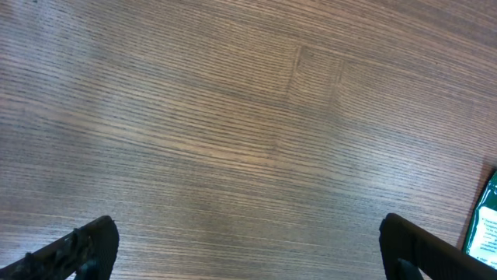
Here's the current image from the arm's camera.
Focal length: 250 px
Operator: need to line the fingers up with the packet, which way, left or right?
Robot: right
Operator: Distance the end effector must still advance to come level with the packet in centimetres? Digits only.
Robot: 9.7
